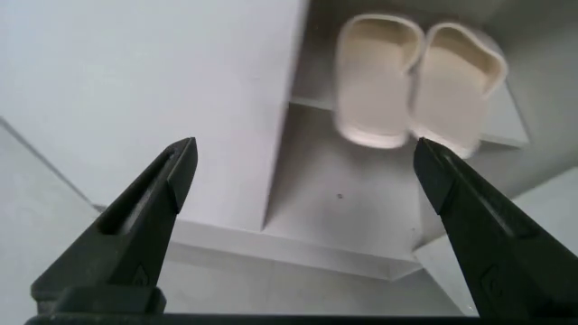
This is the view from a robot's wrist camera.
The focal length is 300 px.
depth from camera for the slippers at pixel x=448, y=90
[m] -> approximately 0.281 m
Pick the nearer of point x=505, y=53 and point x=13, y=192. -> point x=505, y=53
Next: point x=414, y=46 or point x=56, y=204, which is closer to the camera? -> point x=414, y=46
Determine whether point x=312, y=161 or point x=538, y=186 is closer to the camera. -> point x=538, y=186
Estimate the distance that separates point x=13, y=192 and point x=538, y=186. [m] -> approximately 0.792 m
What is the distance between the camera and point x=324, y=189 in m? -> approximately 0.458 m
